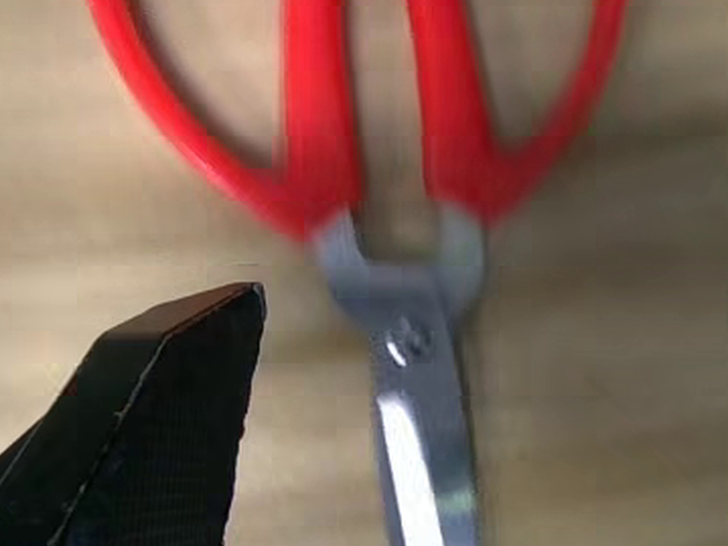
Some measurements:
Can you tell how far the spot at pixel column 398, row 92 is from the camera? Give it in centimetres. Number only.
13.8
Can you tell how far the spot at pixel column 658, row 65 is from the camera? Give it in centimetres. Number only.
13.8
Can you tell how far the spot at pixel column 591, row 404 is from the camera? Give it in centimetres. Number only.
13.3
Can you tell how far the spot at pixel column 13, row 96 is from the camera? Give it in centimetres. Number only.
13.9
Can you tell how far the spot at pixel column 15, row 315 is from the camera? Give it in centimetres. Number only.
13.7
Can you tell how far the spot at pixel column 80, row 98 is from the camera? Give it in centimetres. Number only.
13.9
